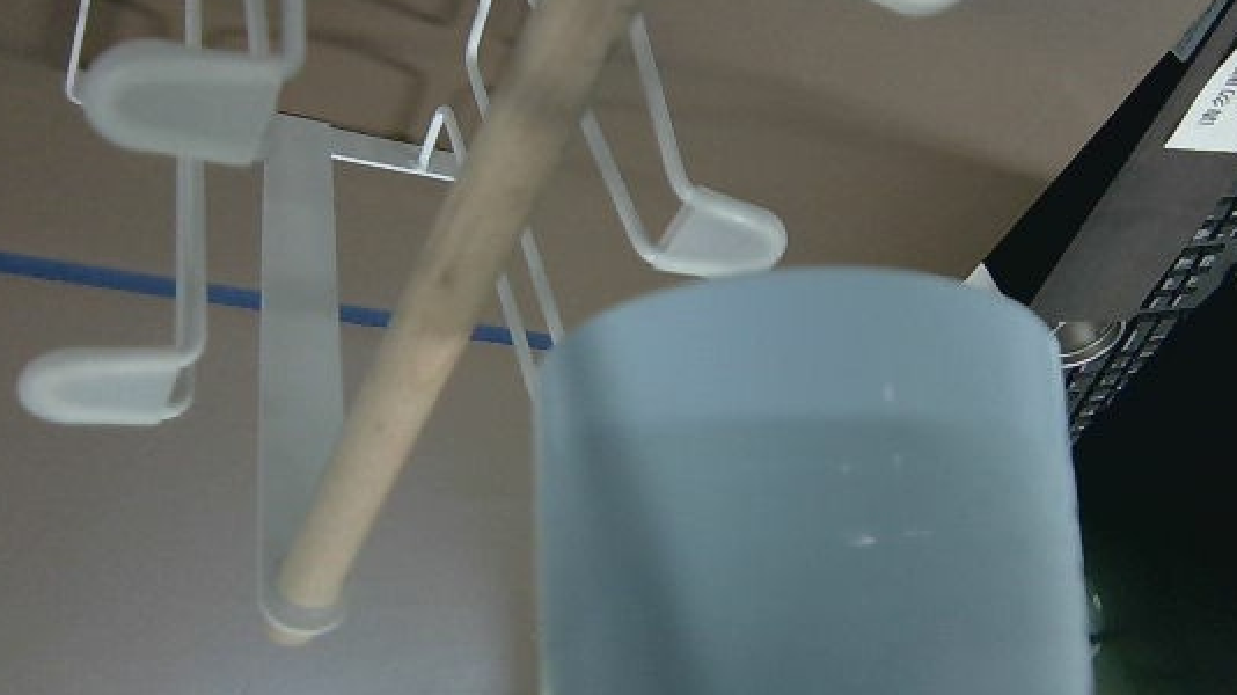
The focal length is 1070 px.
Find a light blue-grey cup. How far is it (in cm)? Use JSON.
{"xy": [814, 575], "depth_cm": 9.9}
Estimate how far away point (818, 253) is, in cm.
46.5
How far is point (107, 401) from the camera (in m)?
0.196
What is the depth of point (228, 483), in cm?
47.4
